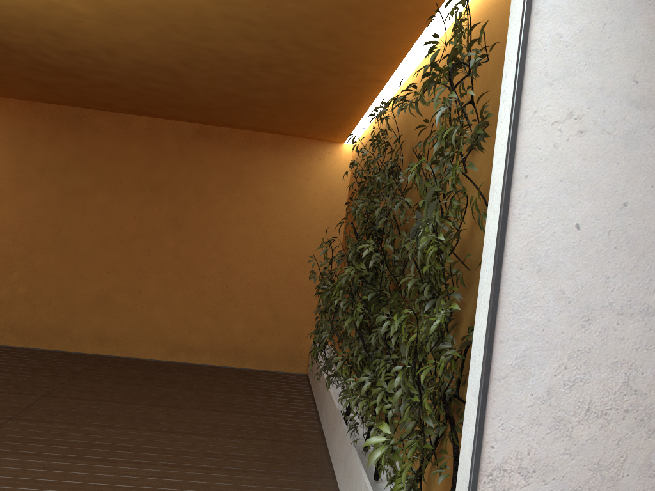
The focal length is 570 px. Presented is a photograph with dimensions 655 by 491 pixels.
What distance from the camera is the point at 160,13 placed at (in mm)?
3665

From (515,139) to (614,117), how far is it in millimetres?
309

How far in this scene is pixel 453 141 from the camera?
1768 millimetres

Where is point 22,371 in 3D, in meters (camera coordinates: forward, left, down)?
(5.79, 3.12, 1.29)

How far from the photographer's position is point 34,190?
6.94 metres

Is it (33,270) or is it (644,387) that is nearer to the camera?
(644,387)

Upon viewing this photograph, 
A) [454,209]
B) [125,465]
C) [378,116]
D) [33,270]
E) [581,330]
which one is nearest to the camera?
[581,330]

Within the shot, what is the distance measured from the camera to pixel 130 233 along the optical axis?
7053 mm

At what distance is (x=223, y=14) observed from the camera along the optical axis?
357cm

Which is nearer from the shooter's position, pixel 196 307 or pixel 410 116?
pixel 410 116

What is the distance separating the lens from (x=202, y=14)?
3.61 m

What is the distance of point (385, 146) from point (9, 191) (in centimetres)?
546

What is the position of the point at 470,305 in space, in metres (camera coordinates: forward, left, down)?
(2.48, -0.62, 0.26)

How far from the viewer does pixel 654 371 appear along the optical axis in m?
1.65

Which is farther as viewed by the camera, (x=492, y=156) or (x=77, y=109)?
(x=77, y=109)

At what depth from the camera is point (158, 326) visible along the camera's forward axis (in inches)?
279

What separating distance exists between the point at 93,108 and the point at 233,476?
5018mm

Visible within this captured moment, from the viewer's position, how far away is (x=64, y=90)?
20.2ft

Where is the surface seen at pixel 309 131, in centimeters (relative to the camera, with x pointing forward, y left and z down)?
(681, 21, -137)

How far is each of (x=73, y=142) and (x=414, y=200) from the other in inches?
198

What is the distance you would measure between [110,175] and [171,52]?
10.0 feet

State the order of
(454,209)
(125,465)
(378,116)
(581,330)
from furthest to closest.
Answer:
(125,465) > (378,116) > (454,209) > (581,330)

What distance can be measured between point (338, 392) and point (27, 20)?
13.2ft
